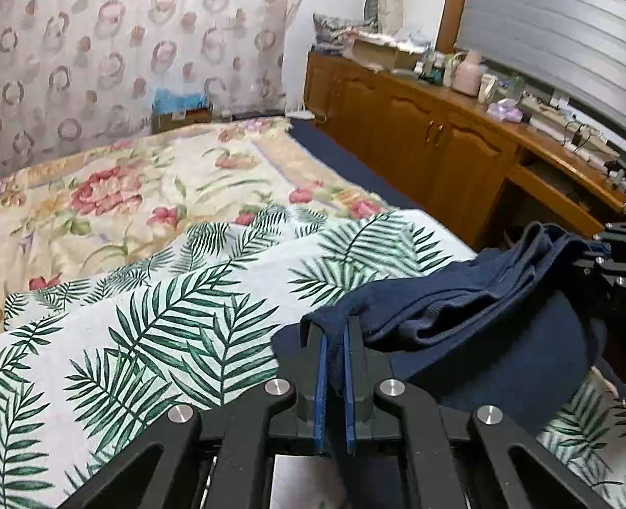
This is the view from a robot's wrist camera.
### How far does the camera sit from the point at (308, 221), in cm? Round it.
Roughly 72 cm

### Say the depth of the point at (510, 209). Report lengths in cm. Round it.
Roughly 120 cm

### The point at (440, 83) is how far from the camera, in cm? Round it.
Roughly 138 cm

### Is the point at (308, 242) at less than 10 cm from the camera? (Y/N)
N

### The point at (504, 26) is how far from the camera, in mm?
Roughly 1088 mm

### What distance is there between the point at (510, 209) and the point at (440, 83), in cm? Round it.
Roughly 76 cm

